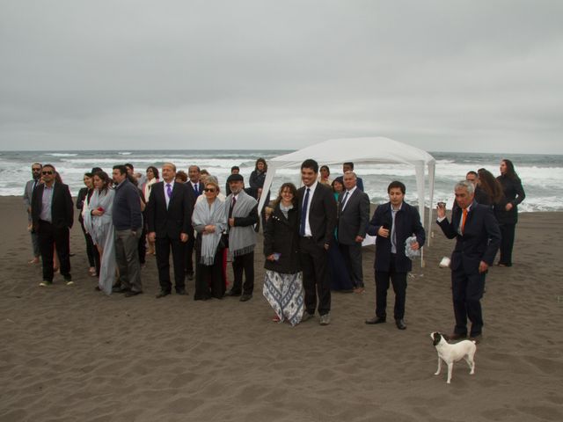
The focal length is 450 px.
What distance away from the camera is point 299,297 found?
486 cm

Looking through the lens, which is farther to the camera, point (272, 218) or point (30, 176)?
point (30, 176)

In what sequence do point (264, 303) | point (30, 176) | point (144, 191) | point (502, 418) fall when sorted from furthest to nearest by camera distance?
point (30, 176), point (144, 191), point (264, 303), point (502, 418)

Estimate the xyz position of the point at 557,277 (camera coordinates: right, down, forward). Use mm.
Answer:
(4253, 1024, 6988)

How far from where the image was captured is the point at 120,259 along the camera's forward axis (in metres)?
6.14

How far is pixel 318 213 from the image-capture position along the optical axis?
15.2ft

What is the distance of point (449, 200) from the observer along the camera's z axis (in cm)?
1916

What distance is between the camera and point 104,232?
613 cm

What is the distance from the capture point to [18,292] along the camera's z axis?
6348 mm

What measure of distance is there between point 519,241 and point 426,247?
8.46 ft

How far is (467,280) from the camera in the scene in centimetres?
417

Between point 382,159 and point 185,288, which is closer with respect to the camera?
point 185,288

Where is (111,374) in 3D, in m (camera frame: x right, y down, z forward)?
(-1.43, 1.38, 3.82)

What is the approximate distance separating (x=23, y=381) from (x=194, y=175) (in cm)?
399

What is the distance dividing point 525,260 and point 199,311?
19.9 ft

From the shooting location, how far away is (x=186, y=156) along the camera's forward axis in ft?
199

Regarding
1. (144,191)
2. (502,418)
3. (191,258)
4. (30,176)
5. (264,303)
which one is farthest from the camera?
(30,176)

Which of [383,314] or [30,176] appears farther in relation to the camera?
[30,176]

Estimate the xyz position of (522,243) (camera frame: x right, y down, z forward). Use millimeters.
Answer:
(5317, 710, 10016)

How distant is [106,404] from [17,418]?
1.97 ft

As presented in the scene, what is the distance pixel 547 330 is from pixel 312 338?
7.91ft

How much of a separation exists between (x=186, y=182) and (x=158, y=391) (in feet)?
12.6

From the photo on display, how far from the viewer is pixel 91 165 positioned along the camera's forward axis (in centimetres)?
3622
